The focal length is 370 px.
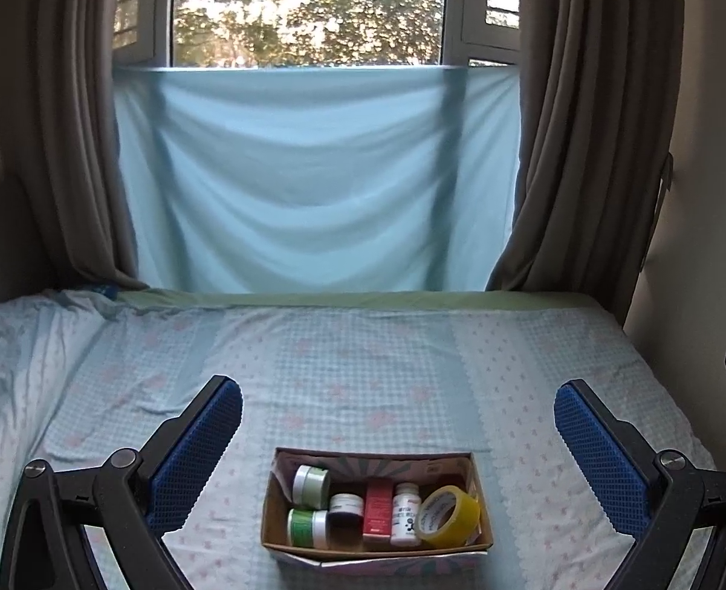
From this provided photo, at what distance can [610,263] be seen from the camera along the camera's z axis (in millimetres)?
997

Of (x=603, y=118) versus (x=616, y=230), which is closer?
(x=603, y=118)

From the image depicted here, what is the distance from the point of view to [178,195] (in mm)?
1092

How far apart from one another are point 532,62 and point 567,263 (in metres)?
0.606

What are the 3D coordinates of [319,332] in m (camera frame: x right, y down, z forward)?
(-0.107, 0.092, 0.902)

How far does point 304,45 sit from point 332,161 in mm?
366

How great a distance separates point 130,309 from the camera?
3.107 ft

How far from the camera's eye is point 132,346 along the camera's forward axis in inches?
32.93

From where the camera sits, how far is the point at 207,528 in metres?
0.493

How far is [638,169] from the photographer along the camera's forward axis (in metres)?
0.811

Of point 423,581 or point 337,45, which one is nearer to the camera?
point 423,581

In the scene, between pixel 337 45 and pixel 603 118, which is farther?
pixel 337 45

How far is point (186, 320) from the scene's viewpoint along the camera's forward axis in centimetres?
93.1

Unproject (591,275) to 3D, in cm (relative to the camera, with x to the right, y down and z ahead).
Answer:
(73.3, -5.6, 103.5)

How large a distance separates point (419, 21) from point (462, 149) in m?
0.415

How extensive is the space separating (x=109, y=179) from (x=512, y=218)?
1238 mm

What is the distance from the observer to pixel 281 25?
0.849 meters

